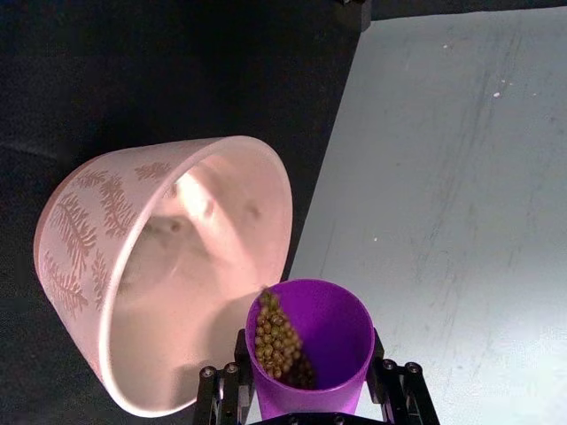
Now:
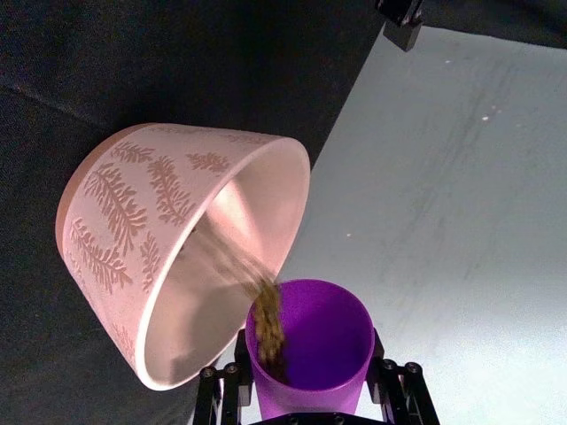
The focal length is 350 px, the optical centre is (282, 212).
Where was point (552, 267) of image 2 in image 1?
out of view
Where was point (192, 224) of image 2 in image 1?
[134, 233]
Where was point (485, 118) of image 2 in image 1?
[496, 94]
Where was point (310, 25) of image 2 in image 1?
[277, 32]
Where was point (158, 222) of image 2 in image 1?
[105, 238]
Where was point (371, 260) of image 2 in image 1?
[404, 262]
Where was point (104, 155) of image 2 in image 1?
[67, 186]
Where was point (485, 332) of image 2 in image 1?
[544, 320]
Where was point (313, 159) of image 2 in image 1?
[315, 166]
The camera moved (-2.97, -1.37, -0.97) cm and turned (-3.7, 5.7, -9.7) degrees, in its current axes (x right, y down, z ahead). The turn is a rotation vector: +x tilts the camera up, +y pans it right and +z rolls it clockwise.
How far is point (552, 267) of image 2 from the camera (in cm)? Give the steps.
In image 1: out of view, so can't triangulate
Estimated depth ≈ 62.7 cm
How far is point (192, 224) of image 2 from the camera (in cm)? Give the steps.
In image 1: (134, 233)
Lens distortion: small
With the camera's turn undone = (134, 233) rotated by (3.7, -5.7, 9.7) degrees = (91, 181)
Shift in x = 91 - 192 = -101 px
Pixels from centre = 91 - 282 = -191 px
Depth = (focal length × move right - pixels from centre × move ahead) / shift = (350 × (-2.97) - (-191) × (-0.97)) / (-101) = (-1039.5 - 185.27) / (-101) = -1224.77 / (-101) = 12.1 cm
